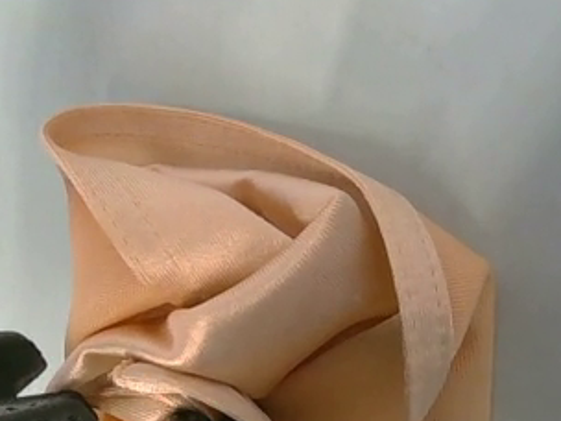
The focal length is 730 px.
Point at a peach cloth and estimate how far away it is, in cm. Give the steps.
Position in the image: (261, 285)
Edges: (75, 264), (489, 382)
Size in the image = √((489 - 75)² + (382 - 264)²) = 430 px
Real size ≈ 7.5 cm
Distance from the camera = focal length × real size / size in the image = 730 × 7.5 / 430 = 12.7 cm
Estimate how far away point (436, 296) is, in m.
0.110
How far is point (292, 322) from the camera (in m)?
0.118
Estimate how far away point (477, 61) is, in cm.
11.3
